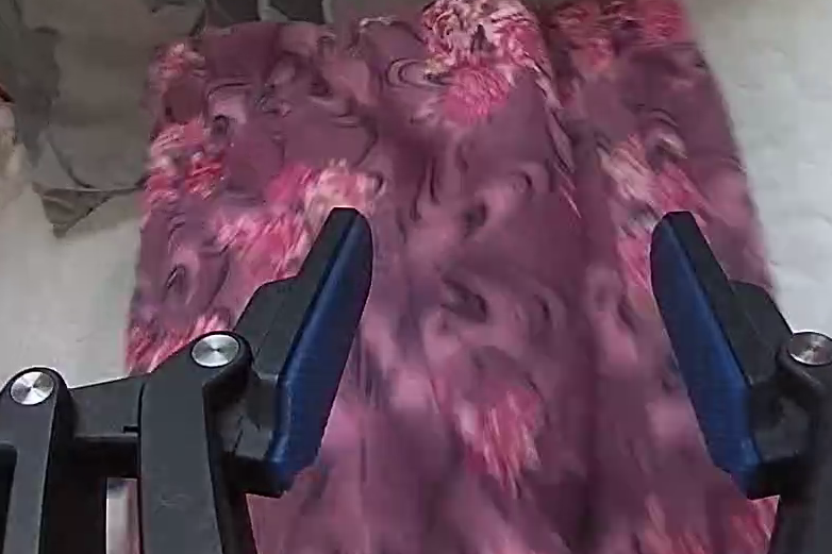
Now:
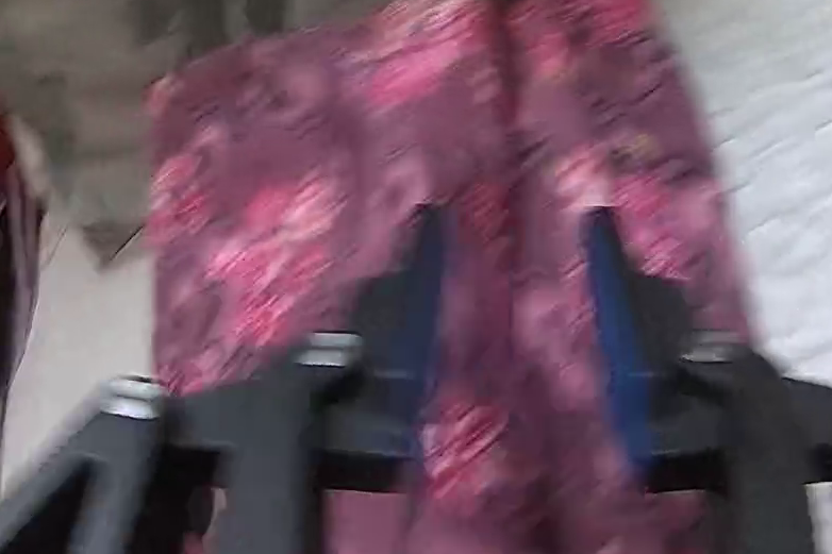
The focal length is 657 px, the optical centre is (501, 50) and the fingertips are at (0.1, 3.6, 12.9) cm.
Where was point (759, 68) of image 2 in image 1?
[785, 89]
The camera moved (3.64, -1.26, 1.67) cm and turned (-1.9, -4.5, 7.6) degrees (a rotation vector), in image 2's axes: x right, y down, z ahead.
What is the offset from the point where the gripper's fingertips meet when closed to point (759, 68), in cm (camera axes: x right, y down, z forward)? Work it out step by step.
Match in image 1: (785, 89)
Lens distortion: too large to triangulate
Estimated depth ≈ 16.7 cm
Right of the camera ≈ 6.9 cm
Down from the camera ≈ 0.5 cm
From the fingertips = (right, down, depth) - fingertips = (6.9, 0.5, 16.7) - (0.1, 3.6, 12.9) = (6.8, -3.1, 3.8) cm
Would the fingertips close on that exact spot? no
